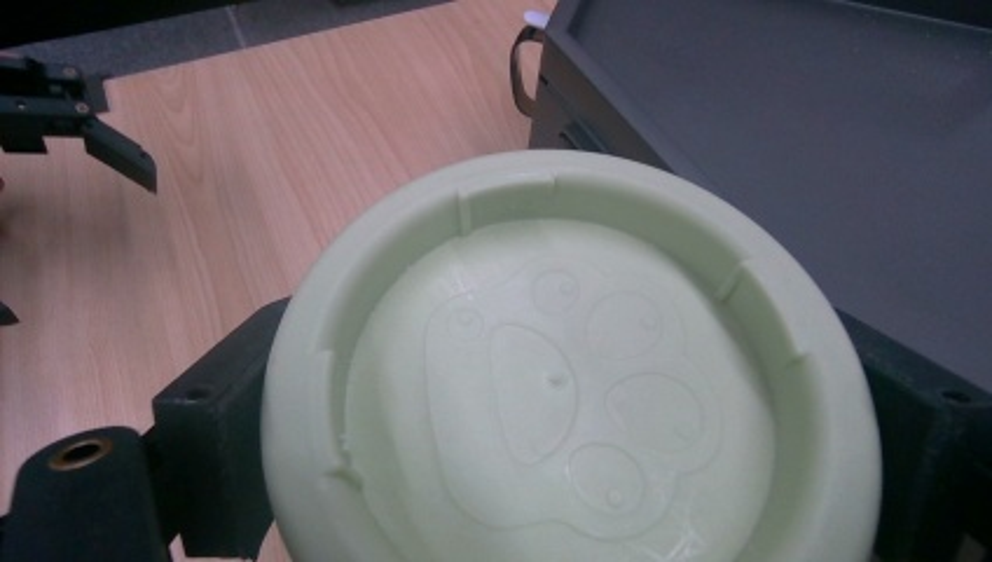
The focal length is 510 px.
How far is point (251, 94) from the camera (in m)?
0.392
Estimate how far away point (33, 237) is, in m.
0.311
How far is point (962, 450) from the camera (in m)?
0.057
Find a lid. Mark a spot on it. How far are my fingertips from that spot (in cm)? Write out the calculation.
Where the fingertips would meet: pixel (535, 310), depth ≈ 11.2 cm
Lid: pixel (567, 389), depth ≈ 7.0 cm
Ahead = object depth - fingertip depth = 7.0 - 11.2 = -4.2 cm
Right of the fingertips ≈ 0.1 cm
Down from the fingertips ≈ 0.9 cm
Distance = sqrt(ahead^2 + right^2 + down^2) = sqrt((-4.2)^2 + 0.1^2 + 0.9^2) = 4.3 cm
